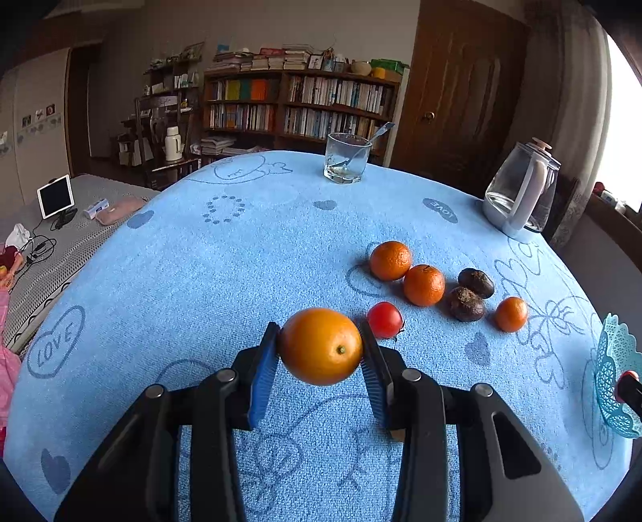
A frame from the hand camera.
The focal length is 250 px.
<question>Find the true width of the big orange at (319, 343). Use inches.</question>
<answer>Probably around 1.4 in.</answer>
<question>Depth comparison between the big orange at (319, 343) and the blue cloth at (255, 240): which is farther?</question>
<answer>The blue cloth, by depth.</answer>
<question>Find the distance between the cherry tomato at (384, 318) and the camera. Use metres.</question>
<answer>Looks like 0.169 m.</answer>
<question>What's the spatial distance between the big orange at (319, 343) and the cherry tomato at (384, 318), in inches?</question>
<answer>Best guess: 3.5 in.</answer>
